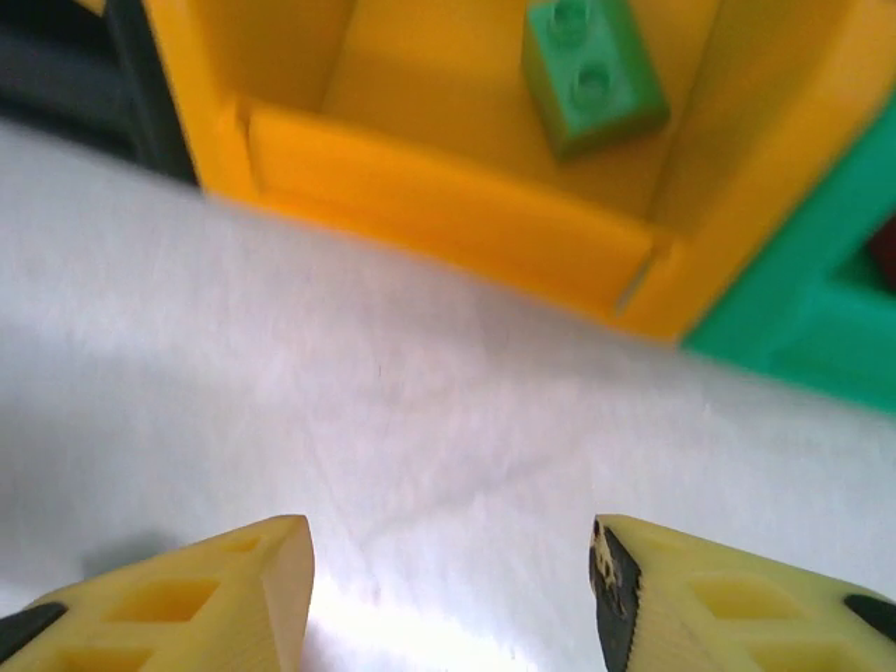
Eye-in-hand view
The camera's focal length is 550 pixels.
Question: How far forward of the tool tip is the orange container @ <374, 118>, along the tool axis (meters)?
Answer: Around 0.102 m to go.

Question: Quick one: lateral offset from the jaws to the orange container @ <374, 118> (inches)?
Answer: Maybe 0.8 in left.

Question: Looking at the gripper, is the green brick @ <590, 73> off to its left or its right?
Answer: Right, I think.

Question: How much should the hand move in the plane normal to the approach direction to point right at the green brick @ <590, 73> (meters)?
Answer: Shift 0.032 m right and 0.071 m up.

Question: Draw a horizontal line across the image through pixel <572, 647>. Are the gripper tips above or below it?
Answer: The gripper tips appear above pixel <572, 647> in the image.

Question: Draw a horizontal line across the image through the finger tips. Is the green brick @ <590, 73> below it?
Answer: No.

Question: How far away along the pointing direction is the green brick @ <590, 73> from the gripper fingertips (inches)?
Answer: Estimated 2.8 in.

